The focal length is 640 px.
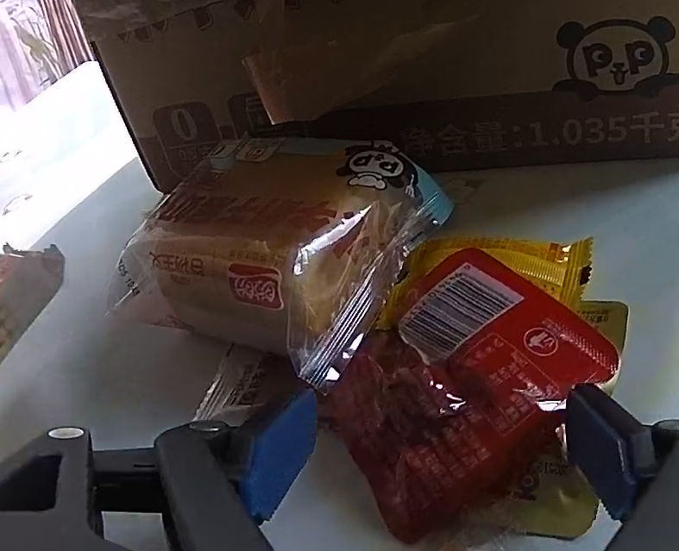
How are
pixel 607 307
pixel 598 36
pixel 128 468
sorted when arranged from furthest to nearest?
pixel 598 36
pixel 607 307
pixel 128 468

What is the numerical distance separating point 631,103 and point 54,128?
17.97 inches

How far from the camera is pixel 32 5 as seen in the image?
0.65 m

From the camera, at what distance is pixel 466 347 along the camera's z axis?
0.15 meters

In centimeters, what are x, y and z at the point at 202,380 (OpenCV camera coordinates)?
(-5.0, 3.8, 22.8)

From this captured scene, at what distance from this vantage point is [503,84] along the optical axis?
0.25 meters

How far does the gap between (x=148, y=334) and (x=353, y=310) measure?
0.10m

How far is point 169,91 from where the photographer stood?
0.29 metres

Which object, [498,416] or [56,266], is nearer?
[498,416]

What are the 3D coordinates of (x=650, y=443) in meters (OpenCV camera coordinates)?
(0.047, 0.027, 0.090)

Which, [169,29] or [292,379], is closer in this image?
[292,379]

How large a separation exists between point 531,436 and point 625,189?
13.9cm

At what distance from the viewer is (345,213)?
0.682 ft

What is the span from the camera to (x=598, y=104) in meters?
0.24

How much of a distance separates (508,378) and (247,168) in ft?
0.47

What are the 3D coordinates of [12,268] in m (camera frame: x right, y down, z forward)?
(-0.123, -0.001, 0.220)

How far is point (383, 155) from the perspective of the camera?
23.2 centimetres

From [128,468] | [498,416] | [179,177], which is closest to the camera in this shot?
[128,468]

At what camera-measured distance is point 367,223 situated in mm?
210

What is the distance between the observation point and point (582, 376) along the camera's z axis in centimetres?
14.0

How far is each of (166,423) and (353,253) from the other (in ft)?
0.29

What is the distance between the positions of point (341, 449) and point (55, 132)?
1.408 feet

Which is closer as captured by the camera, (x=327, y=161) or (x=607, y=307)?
(x=607, y=307)
